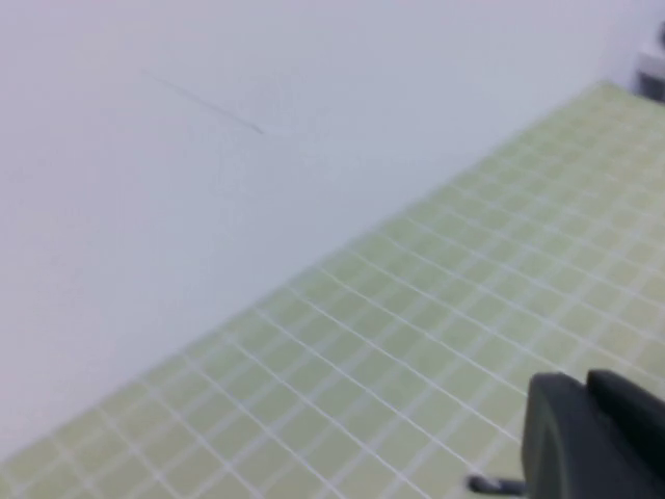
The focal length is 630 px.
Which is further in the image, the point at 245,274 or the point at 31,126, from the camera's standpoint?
the point at 245,274

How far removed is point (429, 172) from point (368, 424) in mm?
368

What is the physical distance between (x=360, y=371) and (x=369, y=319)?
0.072m

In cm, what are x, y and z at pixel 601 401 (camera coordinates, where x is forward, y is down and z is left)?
(9.7, 2.2, -4.2)

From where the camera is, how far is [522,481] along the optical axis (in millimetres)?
523

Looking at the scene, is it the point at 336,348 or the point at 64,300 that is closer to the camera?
the point at 64,300

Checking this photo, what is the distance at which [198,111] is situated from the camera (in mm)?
541

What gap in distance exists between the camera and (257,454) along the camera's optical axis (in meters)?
0.556

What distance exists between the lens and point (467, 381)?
1.985ft

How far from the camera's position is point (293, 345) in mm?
653

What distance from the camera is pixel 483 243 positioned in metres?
0.761

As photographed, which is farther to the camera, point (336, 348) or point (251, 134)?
point (336, 348)

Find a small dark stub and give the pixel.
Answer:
[494, 484]

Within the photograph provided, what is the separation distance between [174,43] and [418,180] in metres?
0.398

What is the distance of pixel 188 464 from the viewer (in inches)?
21.76

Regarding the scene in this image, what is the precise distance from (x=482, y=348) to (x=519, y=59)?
0.415 m

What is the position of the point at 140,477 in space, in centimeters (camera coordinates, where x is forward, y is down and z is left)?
(54.5, 18.9, 16.2)

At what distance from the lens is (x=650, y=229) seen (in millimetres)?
766
